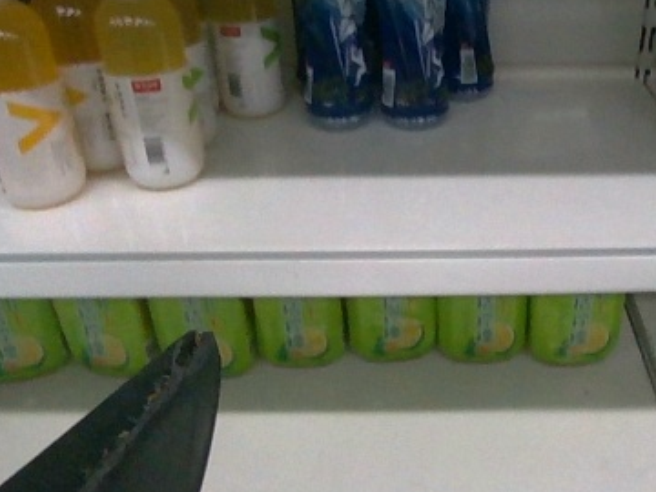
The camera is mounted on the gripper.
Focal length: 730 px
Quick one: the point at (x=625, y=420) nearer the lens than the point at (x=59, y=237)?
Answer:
Nope.
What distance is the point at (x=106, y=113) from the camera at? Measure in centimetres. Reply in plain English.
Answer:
From the viewpoint of this photo, the point at (x=106, y=113) is 63.9 cm away.
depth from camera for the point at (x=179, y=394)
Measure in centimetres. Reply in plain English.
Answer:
From the viewpoint of this photo, the point at (x=179, y=394) is 9.0 cm away.
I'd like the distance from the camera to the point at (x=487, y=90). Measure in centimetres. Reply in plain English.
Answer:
The camera's distance to the point at (x=487, y=90) comes out to 75.5 cm.
